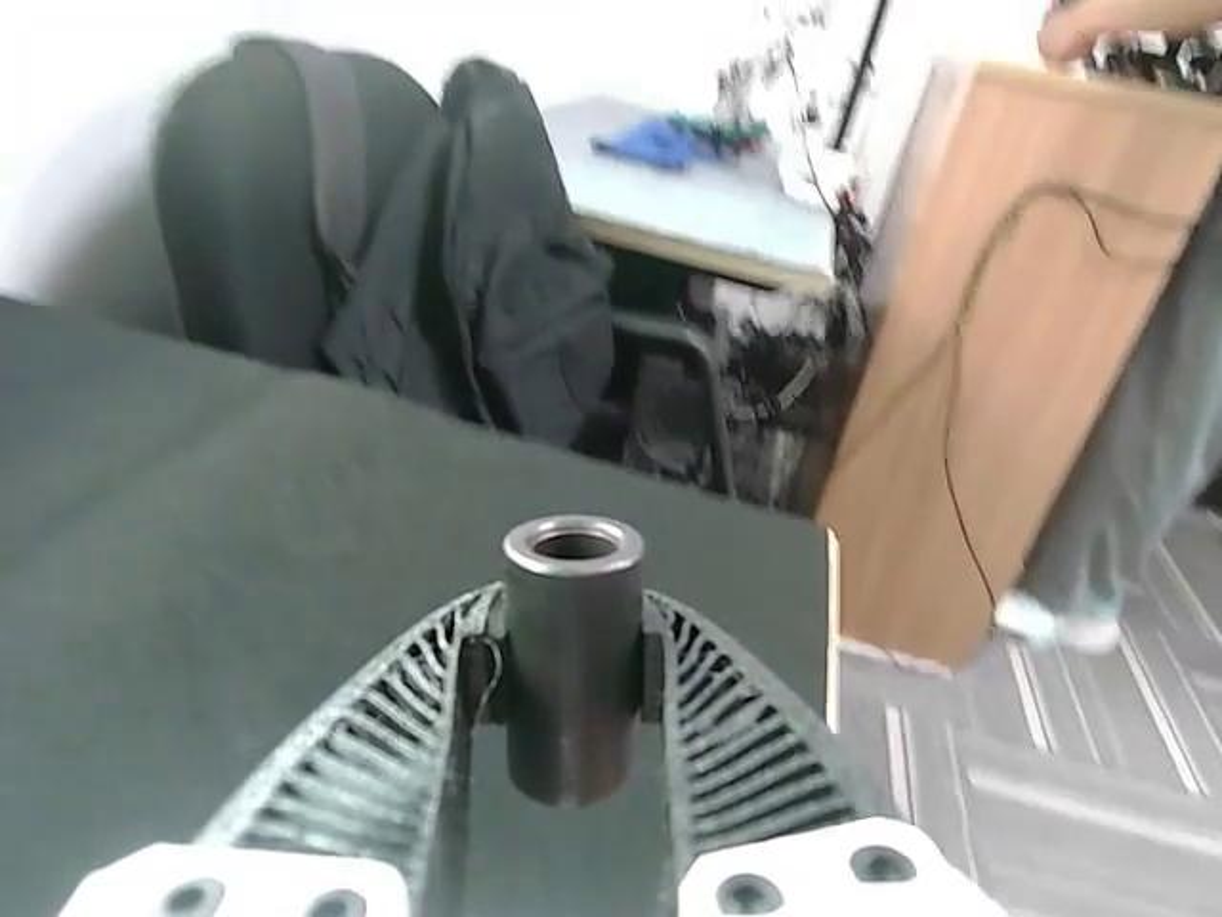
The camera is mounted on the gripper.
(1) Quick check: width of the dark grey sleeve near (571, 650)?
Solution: I'd estimate 1.9 centimeters.
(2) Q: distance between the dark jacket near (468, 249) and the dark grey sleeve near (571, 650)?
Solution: I'd say 71.6 centimeters.
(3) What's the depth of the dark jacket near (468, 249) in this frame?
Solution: That's 79.1 centimeters.
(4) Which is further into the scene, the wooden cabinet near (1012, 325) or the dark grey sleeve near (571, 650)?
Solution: It's the wooden cabinet.
